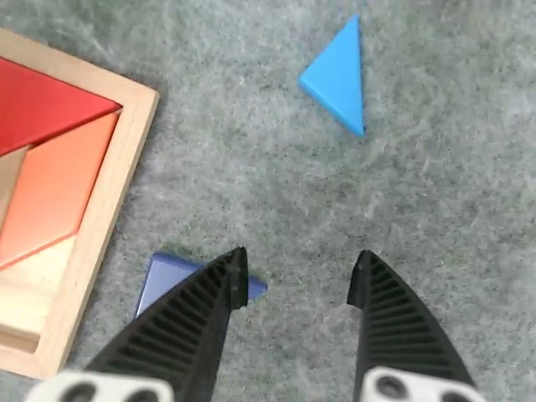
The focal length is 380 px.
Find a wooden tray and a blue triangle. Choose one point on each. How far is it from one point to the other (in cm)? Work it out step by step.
Wooden tray: at (45, 291), depth ~ 15.0 cm
Blue triangle: at (332, 79), depth ~ 15.0 cm
Offset in the image plane ~ 14.1 cm
Depth offset = 15.0 - 15.0 = 0.0 cm
Distance = sqrt(offset in the image plane**2 + depth offset**2) = sqrt(14.1**2 + 0.0**2) = 14.1 cm
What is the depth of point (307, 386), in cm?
16.9
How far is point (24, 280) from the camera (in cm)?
14.9
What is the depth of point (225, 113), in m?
0.154
